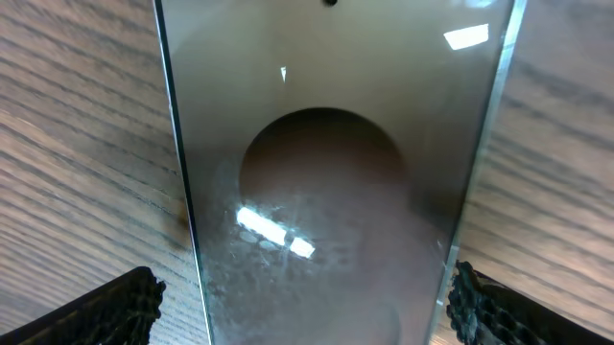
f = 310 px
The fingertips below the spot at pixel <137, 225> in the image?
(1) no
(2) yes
2
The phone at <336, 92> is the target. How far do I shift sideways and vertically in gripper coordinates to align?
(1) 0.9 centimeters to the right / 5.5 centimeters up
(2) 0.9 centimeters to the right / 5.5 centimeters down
1
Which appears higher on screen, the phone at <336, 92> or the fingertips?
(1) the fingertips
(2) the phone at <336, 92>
2
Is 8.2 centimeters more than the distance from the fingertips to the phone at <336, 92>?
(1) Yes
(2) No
1
